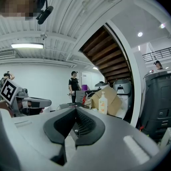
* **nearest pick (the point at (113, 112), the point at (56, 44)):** the point at (113, 112)
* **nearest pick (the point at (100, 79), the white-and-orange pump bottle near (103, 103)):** the white-and-orange pump bottle near (103, 103)
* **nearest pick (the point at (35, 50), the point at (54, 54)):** the point at (35, 50)
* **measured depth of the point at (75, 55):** 2.25 meters
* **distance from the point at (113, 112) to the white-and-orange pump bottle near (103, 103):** 0.27 meters
